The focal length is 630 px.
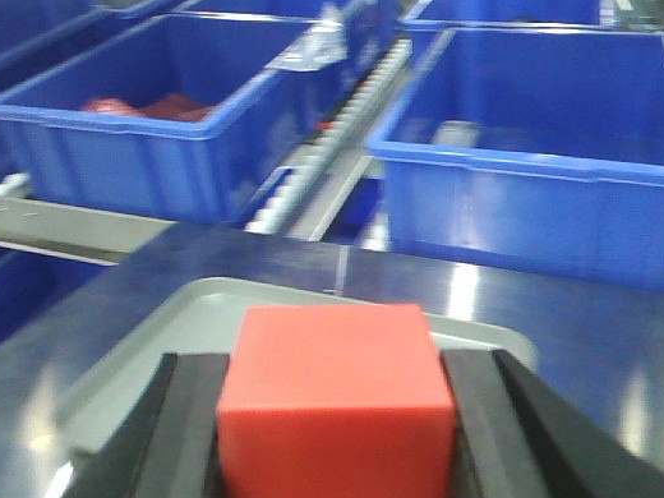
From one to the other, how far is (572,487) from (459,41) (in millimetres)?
1045

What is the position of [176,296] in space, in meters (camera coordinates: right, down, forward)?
(-0.154, 0.047, 0.634)

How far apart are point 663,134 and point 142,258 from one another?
0.686 metres

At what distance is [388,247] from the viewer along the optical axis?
2.501 feet

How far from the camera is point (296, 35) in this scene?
112.2 centimetres

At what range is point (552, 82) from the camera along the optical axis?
40.22 inches

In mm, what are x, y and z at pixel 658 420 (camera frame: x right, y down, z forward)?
(255, 134, 507)

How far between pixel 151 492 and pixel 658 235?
0.681m

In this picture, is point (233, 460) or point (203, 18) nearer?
point (233, 460)

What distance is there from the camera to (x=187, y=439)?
0.092m

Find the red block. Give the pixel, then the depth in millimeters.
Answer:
(336,424), 92 millimeters

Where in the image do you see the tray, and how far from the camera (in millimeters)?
(134, 378), 562 millimeters

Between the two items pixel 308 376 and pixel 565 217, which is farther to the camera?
pixel 565 217

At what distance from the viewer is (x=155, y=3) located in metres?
1.318

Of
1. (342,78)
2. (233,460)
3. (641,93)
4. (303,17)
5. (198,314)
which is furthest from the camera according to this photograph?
(303,17)

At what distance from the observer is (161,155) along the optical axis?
79.5 cm

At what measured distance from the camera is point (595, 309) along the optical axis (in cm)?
64.4

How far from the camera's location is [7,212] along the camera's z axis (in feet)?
2.998

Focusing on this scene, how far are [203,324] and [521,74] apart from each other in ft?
2.285
